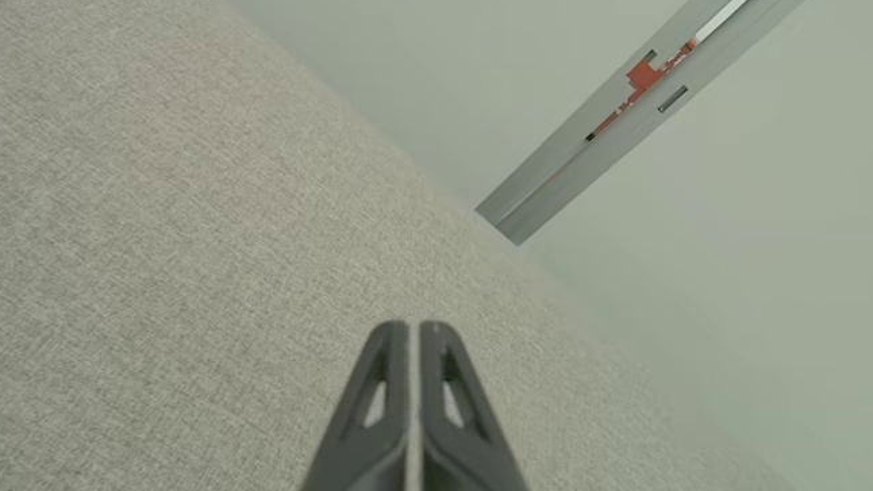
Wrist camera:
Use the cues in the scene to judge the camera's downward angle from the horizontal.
30 degrees.
